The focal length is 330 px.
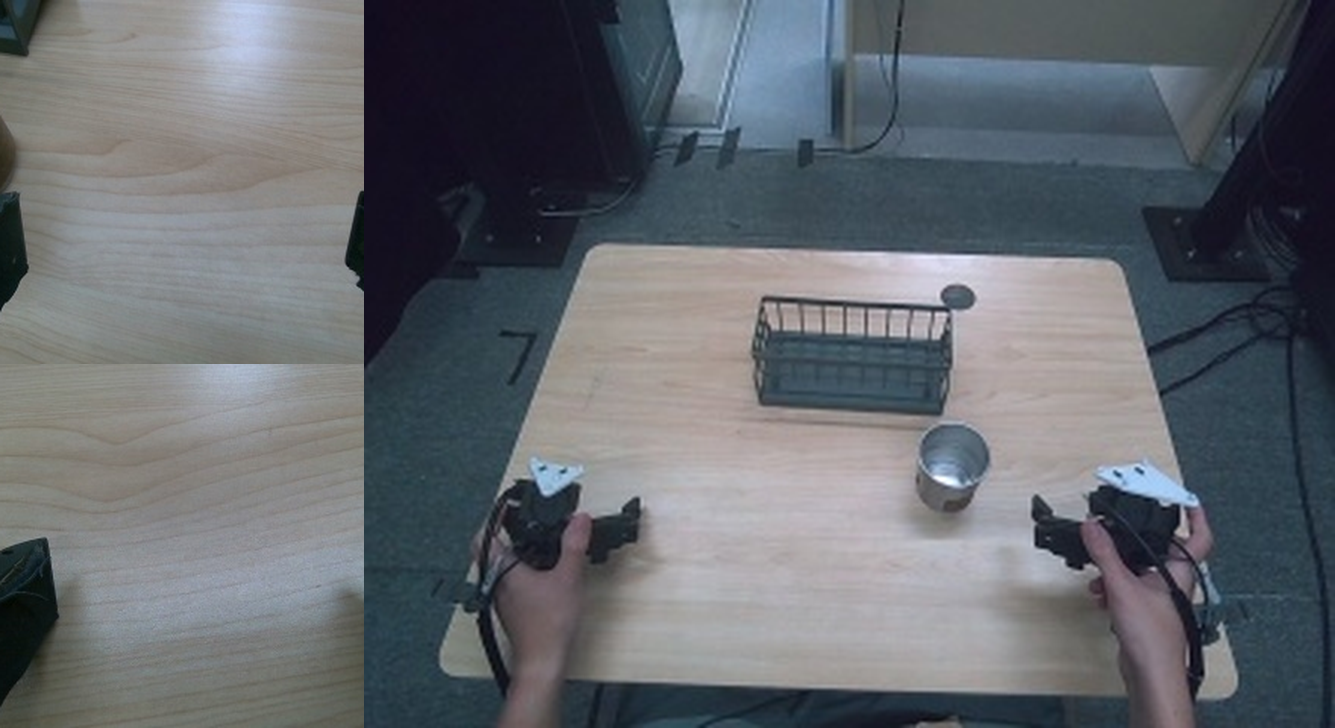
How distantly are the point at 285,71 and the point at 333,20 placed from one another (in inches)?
2.87

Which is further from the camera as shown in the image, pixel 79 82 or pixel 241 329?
pixel 79 82

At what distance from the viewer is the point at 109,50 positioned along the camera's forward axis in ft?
0.756

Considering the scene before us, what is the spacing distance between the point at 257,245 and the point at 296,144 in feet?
0.223

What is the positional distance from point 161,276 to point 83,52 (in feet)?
0.547

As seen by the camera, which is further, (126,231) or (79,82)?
(79,82)

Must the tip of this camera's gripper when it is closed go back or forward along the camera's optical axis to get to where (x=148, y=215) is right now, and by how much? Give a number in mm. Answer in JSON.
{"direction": "forward", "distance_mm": 55}

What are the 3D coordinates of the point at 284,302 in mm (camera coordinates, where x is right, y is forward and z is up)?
(45, 151, -54)

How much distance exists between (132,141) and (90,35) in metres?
0.105

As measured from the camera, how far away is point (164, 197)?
173mm

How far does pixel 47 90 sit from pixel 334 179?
0.181 meters

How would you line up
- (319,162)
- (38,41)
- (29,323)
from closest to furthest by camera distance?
(29,323), (319,162), (38,41)

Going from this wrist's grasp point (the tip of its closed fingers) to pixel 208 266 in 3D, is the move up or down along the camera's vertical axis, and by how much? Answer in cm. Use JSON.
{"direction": "down", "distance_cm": 3.3}

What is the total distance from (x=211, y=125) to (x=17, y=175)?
0.115m

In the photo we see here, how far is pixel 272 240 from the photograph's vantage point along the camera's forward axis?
16.5 centimetres

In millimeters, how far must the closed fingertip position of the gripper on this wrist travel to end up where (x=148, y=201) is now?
62

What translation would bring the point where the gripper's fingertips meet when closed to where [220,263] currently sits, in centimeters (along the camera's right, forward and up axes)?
(1.8, 4.5, -3.2)

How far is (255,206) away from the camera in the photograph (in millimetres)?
174

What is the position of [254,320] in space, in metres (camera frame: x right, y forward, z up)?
(0.031, 0.146, -0.060)

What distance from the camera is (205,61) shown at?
229 millimetres

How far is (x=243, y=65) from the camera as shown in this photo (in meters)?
0.228

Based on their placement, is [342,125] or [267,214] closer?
[267,214]

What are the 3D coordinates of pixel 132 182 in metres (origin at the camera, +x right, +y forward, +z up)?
(-0.027, 0.177, 0.000)

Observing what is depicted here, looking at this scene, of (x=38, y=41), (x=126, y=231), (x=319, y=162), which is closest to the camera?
(x=126, y=231)

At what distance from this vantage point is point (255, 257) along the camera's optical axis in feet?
0.526

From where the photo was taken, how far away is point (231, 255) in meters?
0.160

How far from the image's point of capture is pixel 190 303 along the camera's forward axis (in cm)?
14.8
